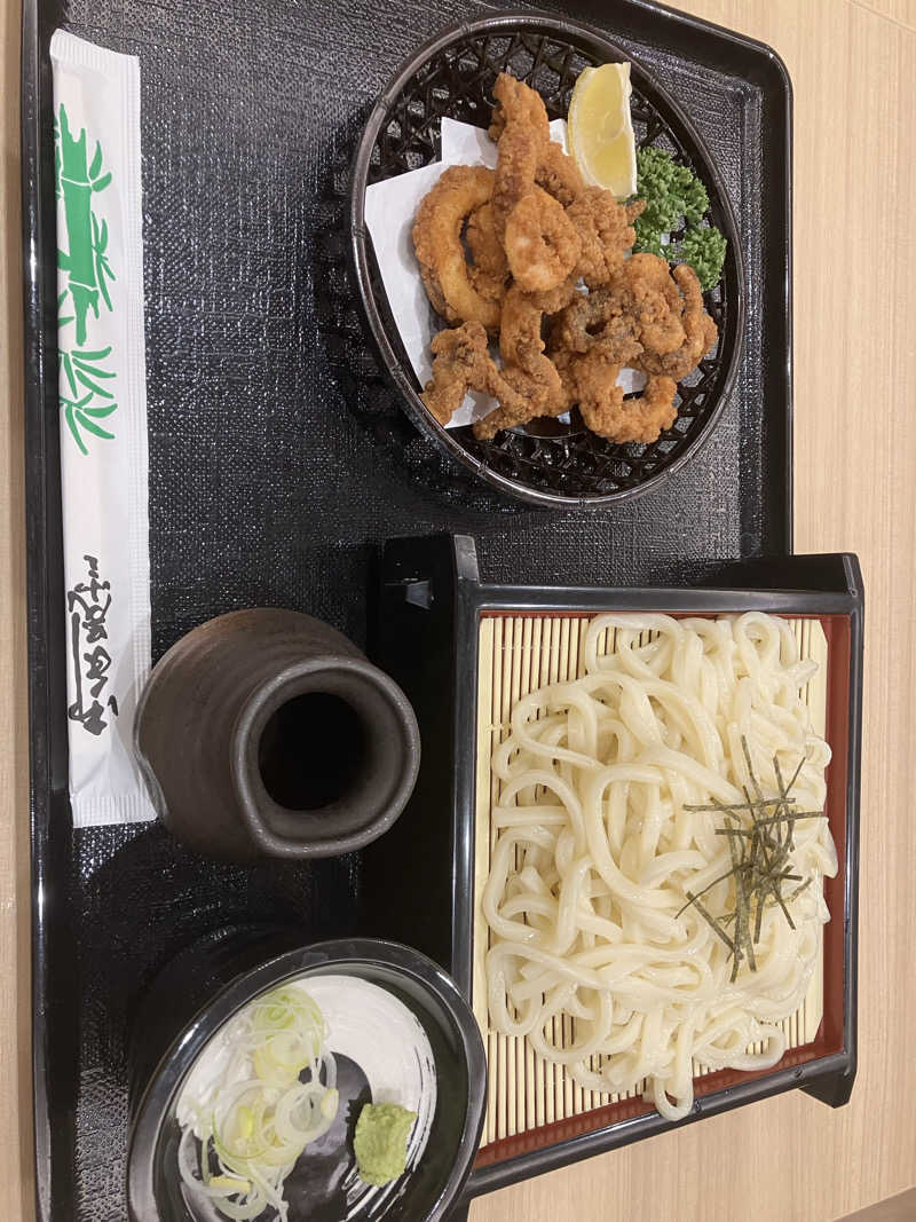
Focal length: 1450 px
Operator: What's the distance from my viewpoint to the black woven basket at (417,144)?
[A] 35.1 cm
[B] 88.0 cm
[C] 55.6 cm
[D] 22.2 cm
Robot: C
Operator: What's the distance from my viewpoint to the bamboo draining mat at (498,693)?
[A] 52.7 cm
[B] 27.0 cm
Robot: A
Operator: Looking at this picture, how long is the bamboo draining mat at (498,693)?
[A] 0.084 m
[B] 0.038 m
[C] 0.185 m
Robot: C
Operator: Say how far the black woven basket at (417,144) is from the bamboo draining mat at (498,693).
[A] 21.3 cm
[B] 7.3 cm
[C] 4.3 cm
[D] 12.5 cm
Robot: A
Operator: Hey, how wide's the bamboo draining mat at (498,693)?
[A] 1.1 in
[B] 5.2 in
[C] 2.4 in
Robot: B
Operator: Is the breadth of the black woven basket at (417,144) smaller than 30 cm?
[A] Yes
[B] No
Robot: A
